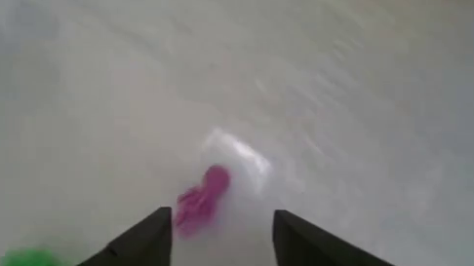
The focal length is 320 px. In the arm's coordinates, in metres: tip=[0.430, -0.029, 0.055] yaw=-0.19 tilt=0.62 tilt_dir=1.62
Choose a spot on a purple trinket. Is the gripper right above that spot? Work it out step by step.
Purple trinket: pixel (202, 202)
Spot straight below the gripper: (231, 228)
Error right in the image ≈ -0.014 m
Error up in the image ≈ 0.013 m
Image right, in the arm's axes = (cos(yaw), sin(yaw)) = (cos(-0.19), sin(-0.19)) = (0.982, -0.189)
Image up, in the arm's axes = (-sin(yaw), cos(yaw)) = (0.189, 0.982)
Move = error right × image right + error up × image up = -0.014 × (0.982, -0.189) + 0.013 × (0.189, 0.982) = (-0.011, 0.015) m
New position = tip + move = (0.430, -0.029) + (-0.011, 0.015) = (0.419, -0.014) m
Length of the move = √((-0.011)² + 0.015²) = 0.019 m
Lined up (within 0.02 m)? 0.019 < 0.02, so yes
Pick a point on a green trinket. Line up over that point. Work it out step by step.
Green trinket: pixel (27, 264)
Spot straight below the gripper: (231, 228)
Error right in the image ≈ -0.092 m
Error up in the image ≈ -0.017 m
Image right, in the arm's axes = (cos(yaw), sin(yaw)) = (cos(-0.19), sin(-0.19)) = (0.982, -0.189)
Image up, in the arm's axes = (-sin(yaw), cos(yaw)) = (0.189, 0.982)
Move = error right × image right + error up × image up = -0.092 × (0.982, -0.189) + (-0.017) × (0.189, 0.982) = (-0.094, 0.001) m
New position = tip + move = (0.430, -0.029) + (-0.094, 0.001) = (0.336, -0.028) m
Length of the move = √((-0.094)² + 0.001²) = 0.094 m
Lined up already (within 0.02 m)? 0.094 ≥ 0.02, so no
